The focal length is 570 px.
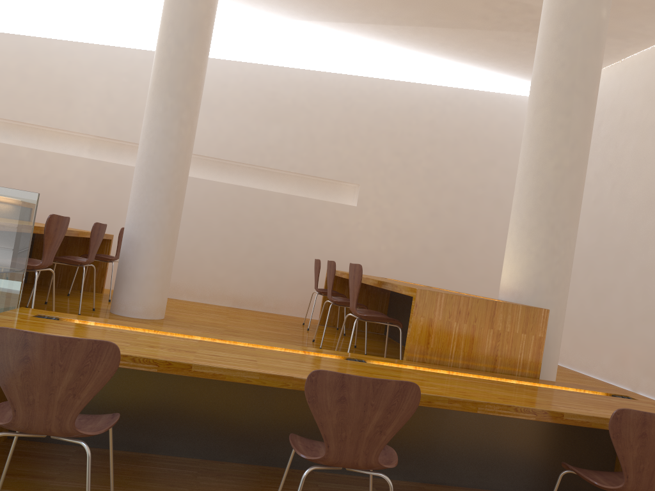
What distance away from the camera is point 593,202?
5.86 meters

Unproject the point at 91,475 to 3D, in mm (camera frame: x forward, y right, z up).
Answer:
(2382, -990, -966)

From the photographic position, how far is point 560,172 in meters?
3.57

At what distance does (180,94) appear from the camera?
4526 millimetres

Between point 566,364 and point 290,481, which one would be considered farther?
point 566,364

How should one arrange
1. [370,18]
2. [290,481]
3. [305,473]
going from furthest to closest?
1. [370,18]
2. [290,481]
3. [305,473]

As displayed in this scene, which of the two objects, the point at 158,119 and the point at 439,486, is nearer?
the point at 439,486

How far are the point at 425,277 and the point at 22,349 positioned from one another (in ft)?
18.0

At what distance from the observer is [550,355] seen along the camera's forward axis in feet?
11.7

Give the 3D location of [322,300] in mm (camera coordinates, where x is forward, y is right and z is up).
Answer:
(6100, -58, -595)

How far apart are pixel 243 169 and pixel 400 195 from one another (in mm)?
1888

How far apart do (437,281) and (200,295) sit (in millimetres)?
2786

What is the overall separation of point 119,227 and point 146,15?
2.43 metres

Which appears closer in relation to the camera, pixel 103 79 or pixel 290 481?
pixel 290 481

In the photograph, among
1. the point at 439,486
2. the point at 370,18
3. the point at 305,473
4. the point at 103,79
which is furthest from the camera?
the point at 103,79

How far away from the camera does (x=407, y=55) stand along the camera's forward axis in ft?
21.9

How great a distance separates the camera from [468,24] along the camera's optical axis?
5.56 metres

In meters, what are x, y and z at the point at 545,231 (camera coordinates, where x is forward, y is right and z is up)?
(3.57, 1.37, 0.09)

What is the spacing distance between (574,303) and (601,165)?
1.45 metres

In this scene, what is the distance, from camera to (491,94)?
692 centimetres

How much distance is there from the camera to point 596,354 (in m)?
5.41

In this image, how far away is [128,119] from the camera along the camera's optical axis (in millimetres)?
6282

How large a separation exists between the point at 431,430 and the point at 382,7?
418 cm
